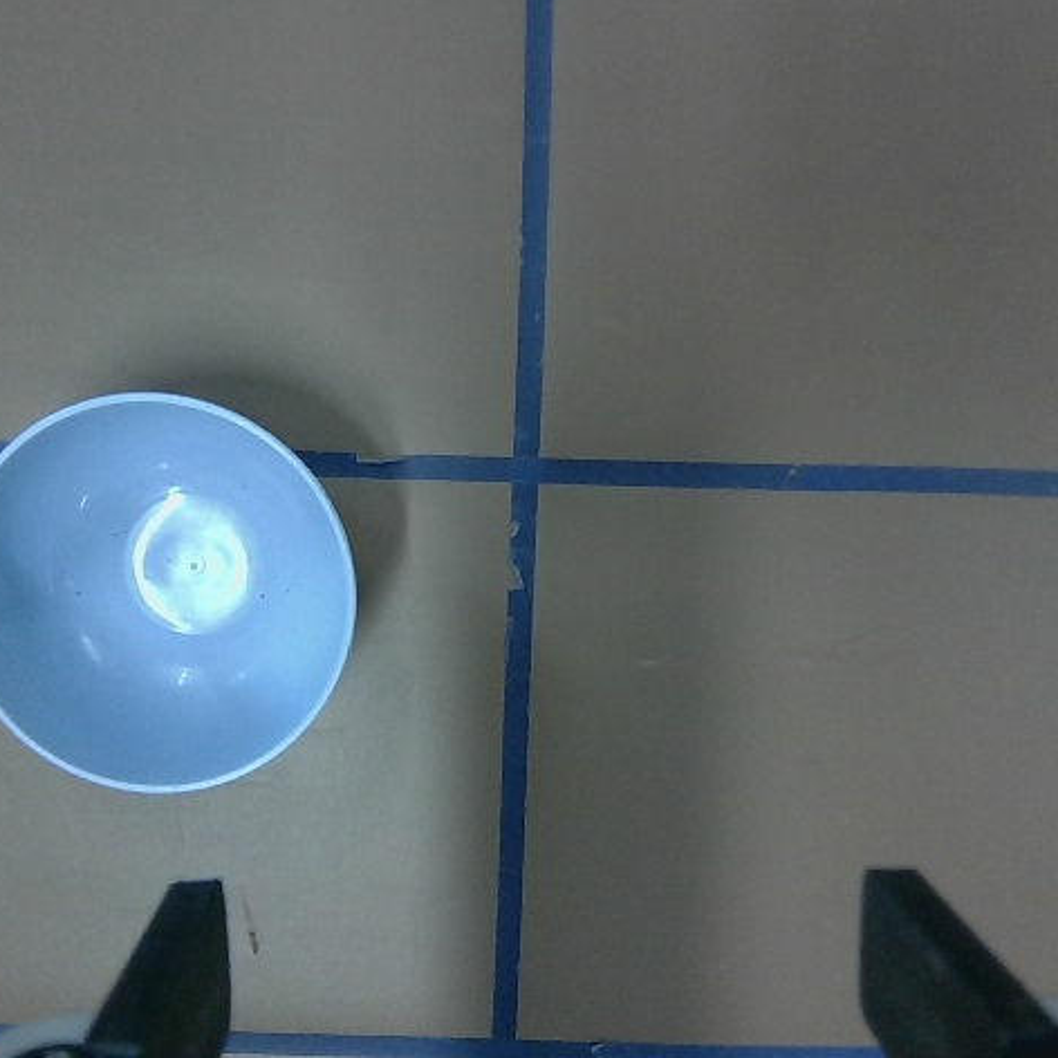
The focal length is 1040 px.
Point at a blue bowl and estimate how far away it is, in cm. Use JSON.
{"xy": [153, 577], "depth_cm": 39.9}
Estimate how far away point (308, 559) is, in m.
0.39
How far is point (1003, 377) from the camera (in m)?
0.39
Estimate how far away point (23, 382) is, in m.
0.39
